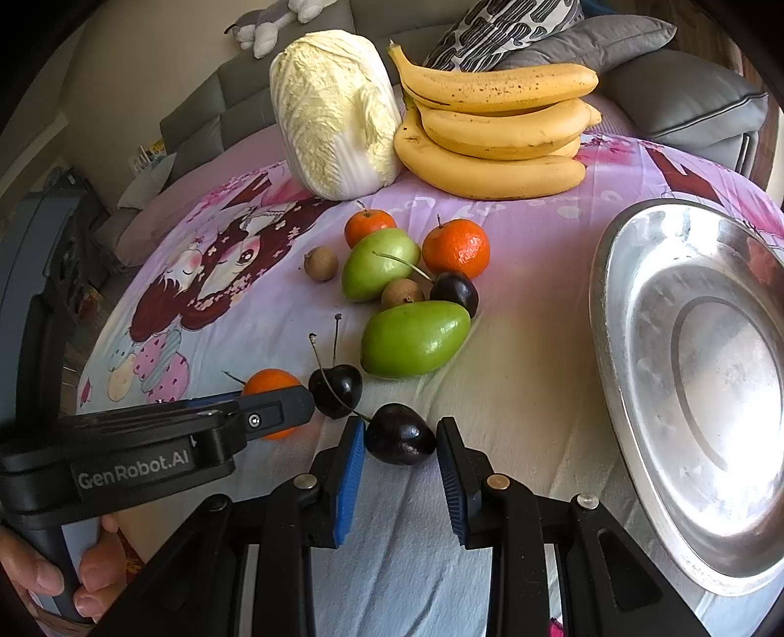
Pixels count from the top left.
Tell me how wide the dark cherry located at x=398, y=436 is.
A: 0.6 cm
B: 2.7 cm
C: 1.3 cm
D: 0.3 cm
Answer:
B
